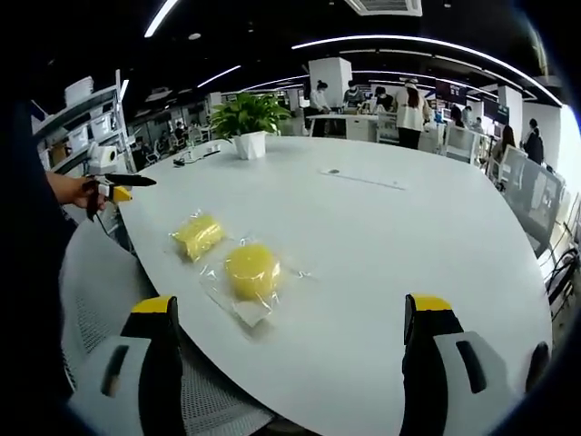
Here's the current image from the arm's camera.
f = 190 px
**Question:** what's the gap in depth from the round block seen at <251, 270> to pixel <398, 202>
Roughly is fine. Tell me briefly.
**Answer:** Around 7 in deeper.

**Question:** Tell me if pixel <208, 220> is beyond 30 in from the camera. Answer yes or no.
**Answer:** No

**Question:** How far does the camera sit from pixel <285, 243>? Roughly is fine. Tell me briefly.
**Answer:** About 14 in from the camera.

